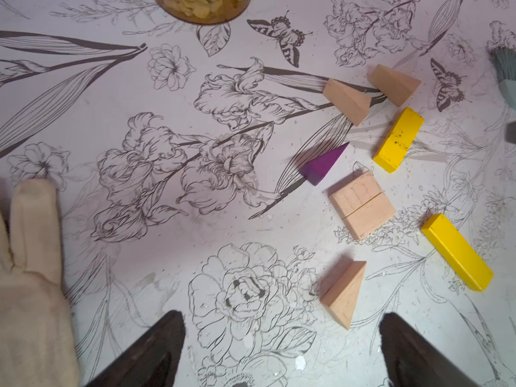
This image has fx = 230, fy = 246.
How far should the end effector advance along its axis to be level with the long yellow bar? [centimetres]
Approximately 15 centimetres

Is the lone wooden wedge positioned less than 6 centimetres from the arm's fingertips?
No

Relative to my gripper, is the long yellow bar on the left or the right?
Right

